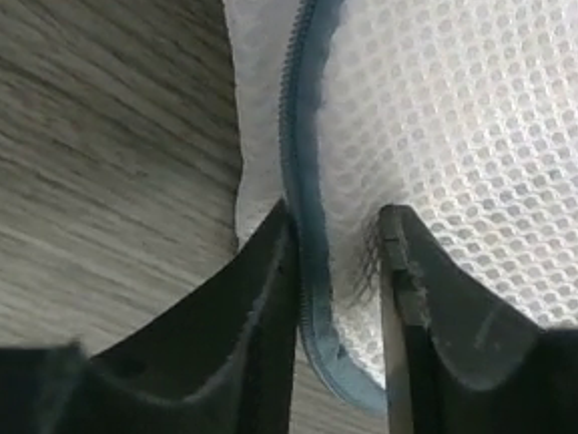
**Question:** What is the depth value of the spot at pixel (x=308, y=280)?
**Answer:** That's 149 mm.

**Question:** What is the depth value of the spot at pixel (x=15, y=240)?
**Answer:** That's 146 mm.

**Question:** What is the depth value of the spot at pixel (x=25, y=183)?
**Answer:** That's 142 mm.

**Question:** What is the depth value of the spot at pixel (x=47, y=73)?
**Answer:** That's 134 mm.

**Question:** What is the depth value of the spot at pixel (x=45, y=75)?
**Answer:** That's 134 mm.

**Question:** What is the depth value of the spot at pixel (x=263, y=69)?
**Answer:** That's 139 mm.

